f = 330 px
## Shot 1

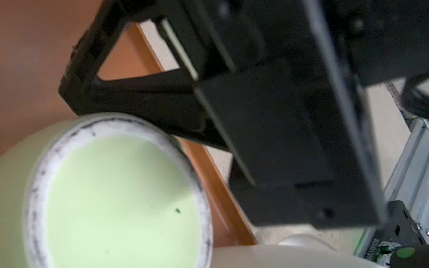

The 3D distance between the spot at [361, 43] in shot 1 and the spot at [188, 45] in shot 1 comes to 3.6 cm.
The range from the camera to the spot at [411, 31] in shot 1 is 7.2 cm.
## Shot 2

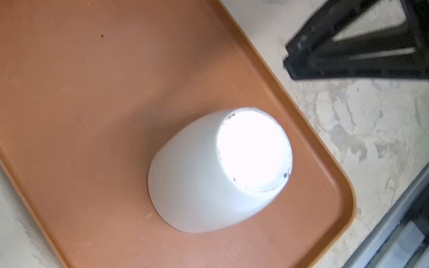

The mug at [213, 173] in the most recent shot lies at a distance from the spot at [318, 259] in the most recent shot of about 17.1 cm.
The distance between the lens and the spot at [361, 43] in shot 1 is 7.5 cm.
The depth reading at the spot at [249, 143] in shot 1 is 6.5 cm.
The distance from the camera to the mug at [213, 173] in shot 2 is 20.8 cm.
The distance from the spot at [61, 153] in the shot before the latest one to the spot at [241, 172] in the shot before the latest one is 4.8 cm.
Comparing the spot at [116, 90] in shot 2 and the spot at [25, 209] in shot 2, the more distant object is the spot at [116, 90] in shot 2.
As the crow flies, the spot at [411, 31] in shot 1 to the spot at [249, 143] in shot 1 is 3.5 cm.
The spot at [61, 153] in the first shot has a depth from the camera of 8.3 cm.
